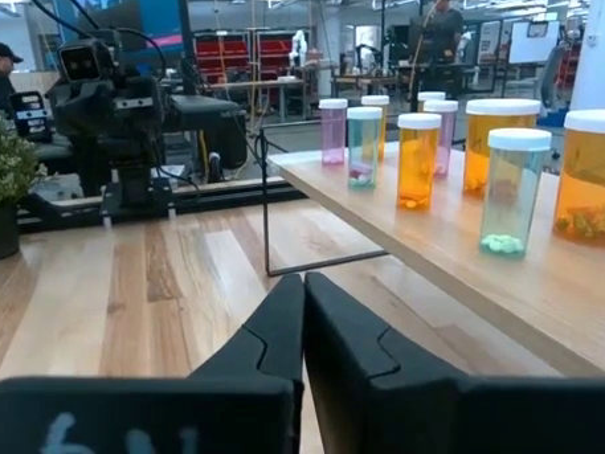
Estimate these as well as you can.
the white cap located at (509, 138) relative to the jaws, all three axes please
111 mm right, 18 mm up and 115 mm forward
